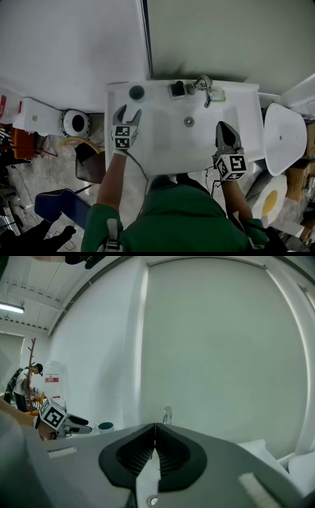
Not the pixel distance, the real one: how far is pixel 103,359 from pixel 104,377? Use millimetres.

Straight line: 133 millimetres.

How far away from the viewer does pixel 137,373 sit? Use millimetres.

That's 554 millimetres.

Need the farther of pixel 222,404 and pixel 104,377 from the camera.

It's pixel 104,377.

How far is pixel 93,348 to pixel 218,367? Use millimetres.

~932 millimetres

